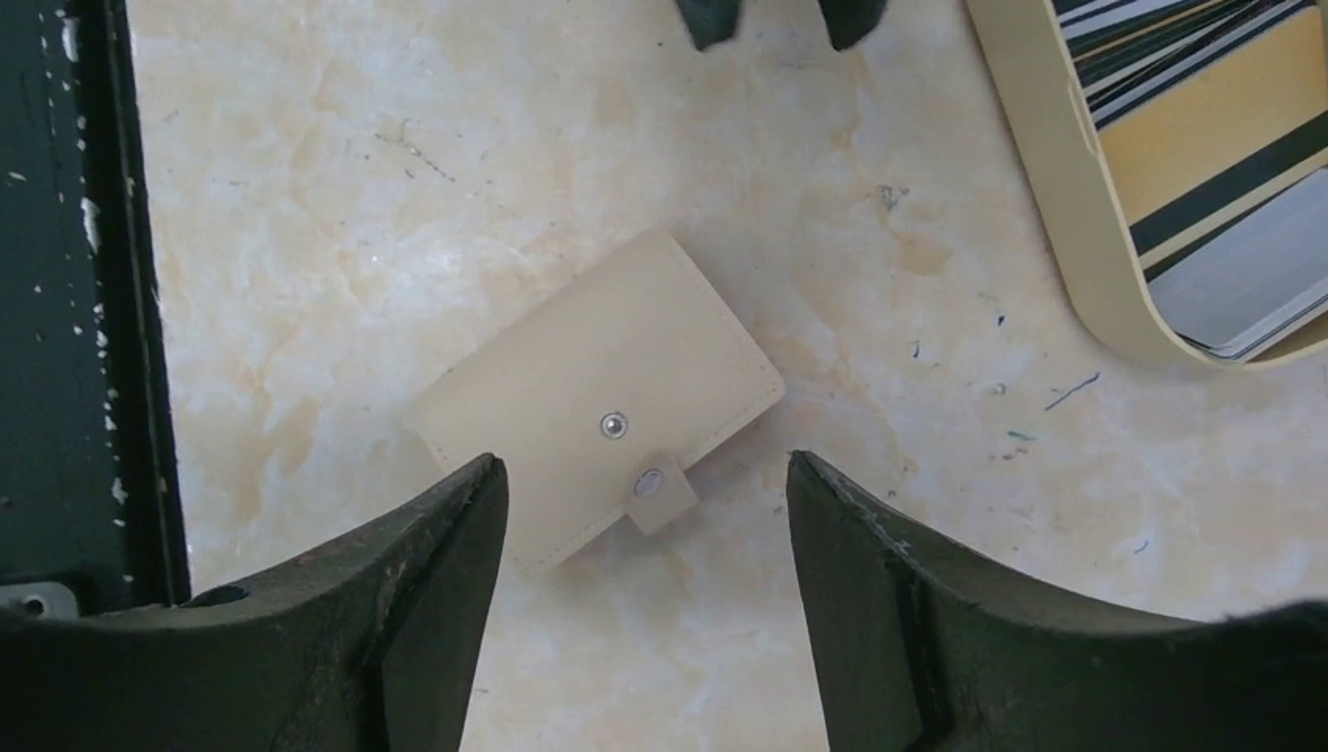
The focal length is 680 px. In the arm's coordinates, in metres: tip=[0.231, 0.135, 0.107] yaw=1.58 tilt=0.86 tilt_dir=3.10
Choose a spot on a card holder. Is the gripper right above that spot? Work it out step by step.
Card holder: pixel (606, 392)
Where the gripper would land: (637, 440)
Gap right in the picture ≈ -0.011 m
Gap up in the picture ≈ 0.015 m
Picture right, in the arm's axes = (cos(yaw), sin(yaw)) = (cos(1.58), sin(1.58)) = (-0.009, 1.000)
Picture up, in the arm's axes = (-sin(yaw), cos(yaw)) = (-1.000, -0.009)
Move = gap right × picture right + gap up × picture up = -0.011 × (-0.009, 1.000) + 0.015 × (-1.000, -0.009) = (-0.015, -0.011) m
Target = tip + move = (0.231, 0.135) + (-0.015, -0.011) = (0.216, 0.124) m
Length of the move = √((-0.015)² + (-0.011)²) = 0.019 m
Lined up (within 0.02 m)? 0.019 < 0.02, so yes
